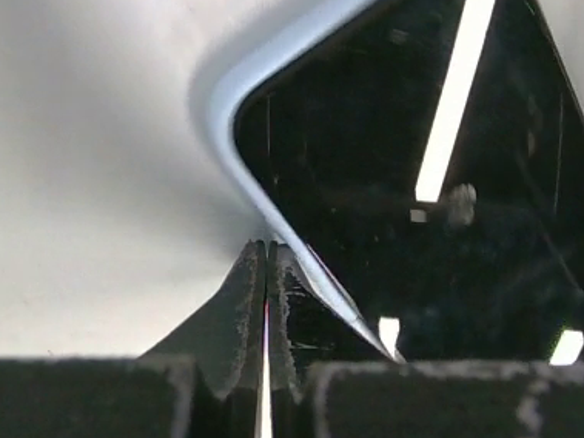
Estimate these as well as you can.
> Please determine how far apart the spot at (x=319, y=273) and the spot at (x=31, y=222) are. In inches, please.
~2.7 inches
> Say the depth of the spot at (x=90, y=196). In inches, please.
5.1 inches from the camera.
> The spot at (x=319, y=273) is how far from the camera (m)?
Around 0.149 metres.
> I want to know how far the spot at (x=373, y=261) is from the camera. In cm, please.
Maybe 15.2 centimetres.
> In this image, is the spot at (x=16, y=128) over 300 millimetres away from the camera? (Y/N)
N.
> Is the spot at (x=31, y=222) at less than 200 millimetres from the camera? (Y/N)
Y.
